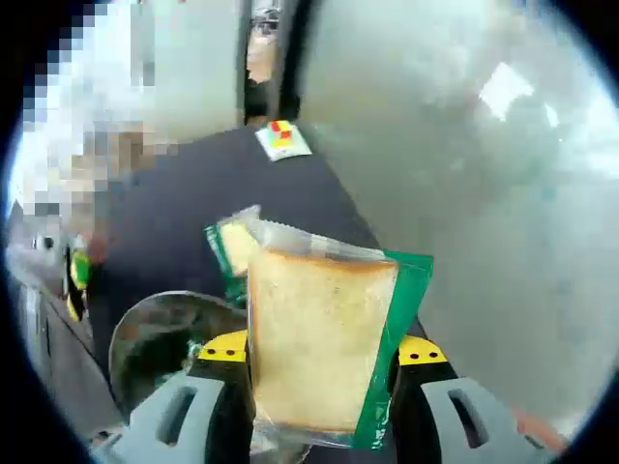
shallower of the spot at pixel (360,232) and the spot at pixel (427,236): the spot at pixel (427,236)
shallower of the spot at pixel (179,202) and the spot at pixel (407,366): the spot at pixel (407,366)
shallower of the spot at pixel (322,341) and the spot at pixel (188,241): the spot at pixel (322,341)
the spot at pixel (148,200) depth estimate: 33.8 centimetres
